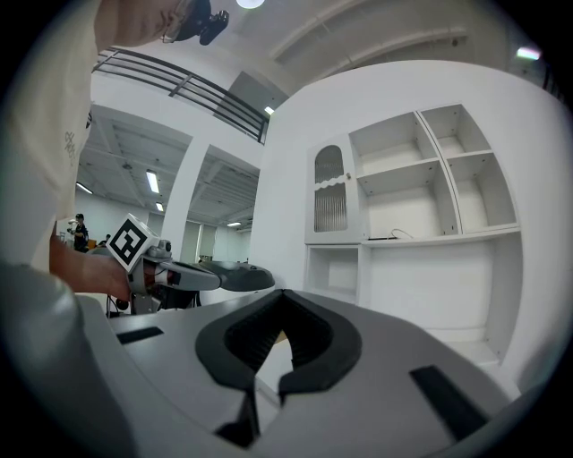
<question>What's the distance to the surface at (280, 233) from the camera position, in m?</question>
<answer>~1.277 meters</answer>
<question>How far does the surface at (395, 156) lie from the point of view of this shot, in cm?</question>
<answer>~66.8 centimeters</answer>
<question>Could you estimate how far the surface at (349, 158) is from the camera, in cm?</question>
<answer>~63.7 centimeters</answer>
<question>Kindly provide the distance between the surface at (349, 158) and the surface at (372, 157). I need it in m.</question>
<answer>~0.300 meters</answer>
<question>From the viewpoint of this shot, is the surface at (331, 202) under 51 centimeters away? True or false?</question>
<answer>false</answer>
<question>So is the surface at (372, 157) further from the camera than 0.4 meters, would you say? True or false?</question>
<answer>true</answer>
